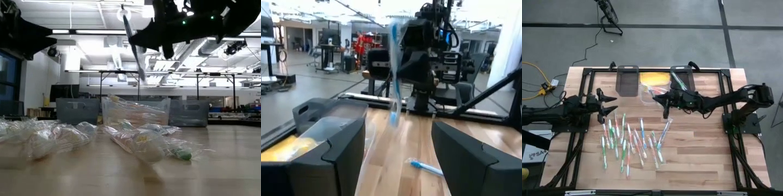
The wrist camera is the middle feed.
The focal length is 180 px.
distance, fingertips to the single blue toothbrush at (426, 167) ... 34 centimetres
